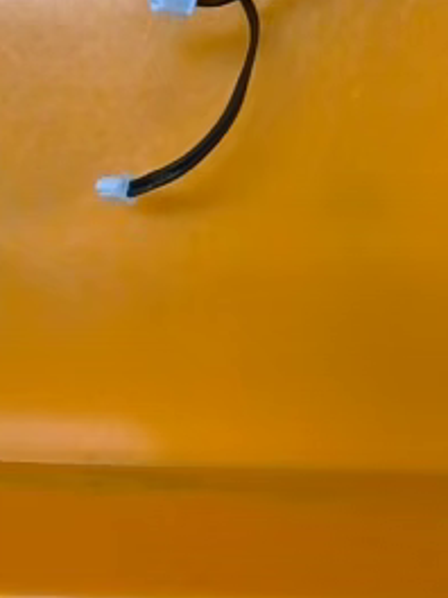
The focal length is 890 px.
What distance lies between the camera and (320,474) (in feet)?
0.745

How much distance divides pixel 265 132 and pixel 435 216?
0.045 meters

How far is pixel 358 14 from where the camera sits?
0.214m

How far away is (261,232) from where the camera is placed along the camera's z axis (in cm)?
22.1

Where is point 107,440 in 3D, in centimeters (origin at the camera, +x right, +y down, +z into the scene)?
(-3.0, 3.7, 22.7)

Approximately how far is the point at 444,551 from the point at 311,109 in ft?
0.348

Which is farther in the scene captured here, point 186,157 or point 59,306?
point 59,306

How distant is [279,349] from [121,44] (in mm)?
80

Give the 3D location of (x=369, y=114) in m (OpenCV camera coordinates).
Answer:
(0.034, -0.042, 0.217)

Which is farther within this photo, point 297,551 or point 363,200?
point 363,200

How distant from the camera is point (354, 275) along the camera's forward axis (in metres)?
0.222

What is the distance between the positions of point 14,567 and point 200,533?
4.1cm

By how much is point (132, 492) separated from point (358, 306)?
7.2 centimetres

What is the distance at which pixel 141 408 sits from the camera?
22.6cm

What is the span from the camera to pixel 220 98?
0.711 ft

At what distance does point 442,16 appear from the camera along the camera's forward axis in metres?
0.214

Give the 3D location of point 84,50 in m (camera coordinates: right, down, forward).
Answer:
(-0.032, -0.056, 0.215)

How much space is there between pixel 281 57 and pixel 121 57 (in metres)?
0.037

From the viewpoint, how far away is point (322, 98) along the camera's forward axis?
0.217 metres

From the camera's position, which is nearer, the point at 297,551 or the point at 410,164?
the point at 297,551

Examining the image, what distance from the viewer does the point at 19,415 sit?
227 mm
